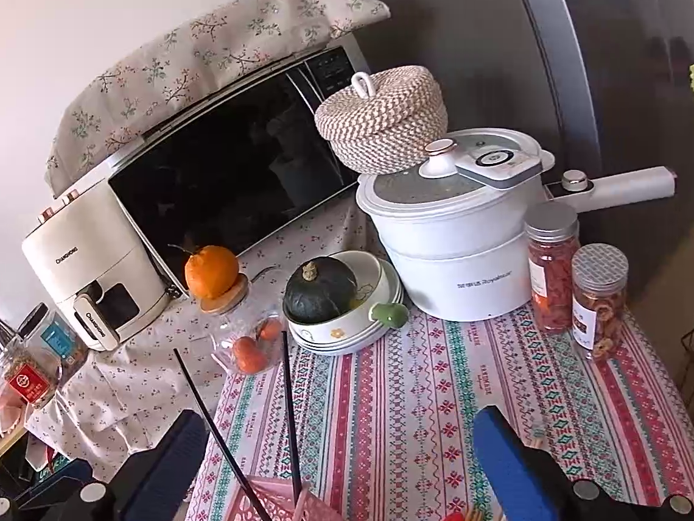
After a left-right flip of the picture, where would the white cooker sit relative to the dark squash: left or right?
left

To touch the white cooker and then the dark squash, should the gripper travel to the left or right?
left

